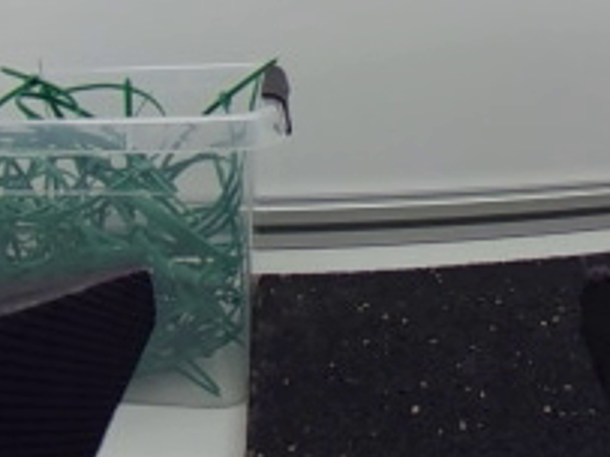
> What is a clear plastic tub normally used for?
Storing things
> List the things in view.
Clear bin, green strips, speckled black mat, dark gripper fingers
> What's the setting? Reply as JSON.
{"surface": "white", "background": "plain pale wall or panel"}
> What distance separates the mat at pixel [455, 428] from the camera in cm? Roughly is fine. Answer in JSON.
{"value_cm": 35}
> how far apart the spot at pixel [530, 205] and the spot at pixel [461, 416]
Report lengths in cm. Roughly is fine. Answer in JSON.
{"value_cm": 32}
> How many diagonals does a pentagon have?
A pentagon has five diagonals.
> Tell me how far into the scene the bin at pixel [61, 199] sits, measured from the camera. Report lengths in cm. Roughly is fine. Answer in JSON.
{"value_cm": 33}
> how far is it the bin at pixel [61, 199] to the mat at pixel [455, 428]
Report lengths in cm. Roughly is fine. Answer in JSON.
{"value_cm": 23}
